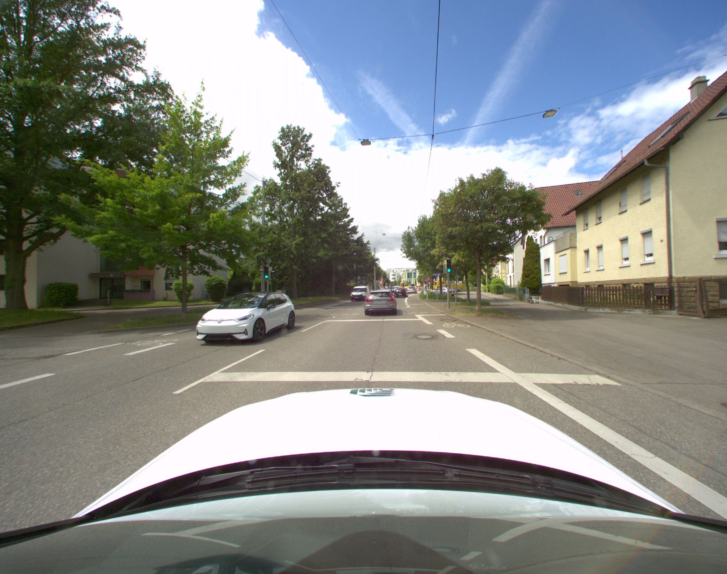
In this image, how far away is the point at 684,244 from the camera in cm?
1223

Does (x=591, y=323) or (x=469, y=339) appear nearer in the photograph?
(x=469, y=339)

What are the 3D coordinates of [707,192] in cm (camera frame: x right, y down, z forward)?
(1494, -403, 1199)

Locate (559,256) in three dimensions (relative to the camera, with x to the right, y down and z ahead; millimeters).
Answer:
(17388, -2601, 24804)

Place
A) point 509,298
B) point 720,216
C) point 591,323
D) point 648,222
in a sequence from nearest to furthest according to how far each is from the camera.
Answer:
1. point 591,323
2. point 720,216
3. point 648,222
4. point 509,298

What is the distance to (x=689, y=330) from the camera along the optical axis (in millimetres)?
8631

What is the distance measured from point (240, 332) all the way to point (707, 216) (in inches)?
781

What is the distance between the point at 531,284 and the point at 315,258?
24189mm

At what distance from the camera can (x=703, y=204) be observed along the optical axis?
39.4 feet

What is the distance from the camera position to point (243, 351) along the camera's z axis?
706cm

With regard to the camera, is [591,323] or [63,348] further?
[591,323]

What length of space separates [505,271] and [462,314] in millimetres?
53079

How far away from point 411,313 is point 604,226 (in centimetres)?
1444

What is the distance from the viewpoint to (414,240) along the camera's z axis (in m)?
30.3

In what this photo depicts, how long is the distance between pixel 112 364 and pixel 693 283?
21073 mm

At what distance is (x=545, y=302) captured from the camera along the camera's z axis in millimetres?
20966

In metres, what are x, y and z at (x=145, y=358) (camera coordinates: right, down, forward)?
(-5.38, 1.75, 6.56)

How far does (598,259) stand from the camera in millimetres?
18944

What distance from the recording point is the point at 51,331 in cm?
1142

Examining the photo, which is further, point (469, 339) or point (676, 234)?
point (676, 234)

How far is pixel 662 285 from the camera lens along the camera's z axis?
12.6 metres

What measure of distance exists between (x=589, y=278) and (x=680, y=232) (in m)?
8.55

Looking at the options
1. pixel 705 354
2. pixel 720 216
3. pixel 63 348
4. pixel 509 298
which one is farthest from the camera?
pixel 509 298
